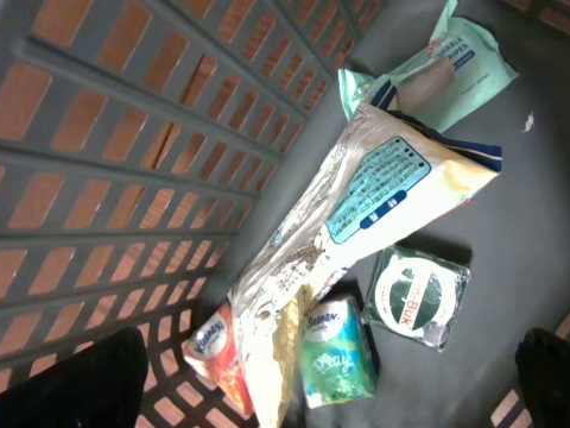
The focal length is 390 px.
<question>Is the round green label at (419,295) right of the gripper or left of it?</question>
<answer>right</answer>
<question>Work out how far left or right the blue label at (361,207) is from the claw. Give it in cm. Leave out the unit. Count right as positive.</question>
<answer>+1.7</answer>
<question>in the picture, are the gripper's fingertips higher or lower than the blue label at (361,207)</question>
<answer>lower</answer>
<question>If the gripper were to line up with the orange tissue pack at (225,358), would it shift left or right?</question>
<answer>left</answer>
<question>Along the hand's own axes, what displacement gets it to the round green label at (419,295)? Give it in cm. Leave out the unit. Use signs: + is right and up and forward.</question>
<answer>+6.6, -10.1, +15.1</answer>
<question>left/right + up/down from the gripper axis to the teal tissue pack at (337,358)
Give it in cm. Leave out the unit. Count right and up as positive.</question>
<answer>+0.8, -14.5</answer>
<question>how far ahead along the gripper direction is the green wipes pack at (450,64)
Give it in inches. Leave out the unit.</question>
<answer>8.9</answer>
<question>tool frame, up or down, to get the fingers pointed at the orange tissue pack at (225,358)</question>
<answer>down</answer>
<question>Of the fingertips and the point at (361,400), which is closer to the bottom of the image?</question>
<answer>the point at (361,400)</answer>
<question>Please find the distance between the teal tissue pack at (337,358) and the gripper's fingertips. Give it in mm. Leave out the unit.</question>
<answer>199</answer>
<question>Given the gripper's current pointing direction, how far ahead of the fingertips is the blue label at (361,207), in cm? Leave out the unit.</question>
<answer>10.2</answer>
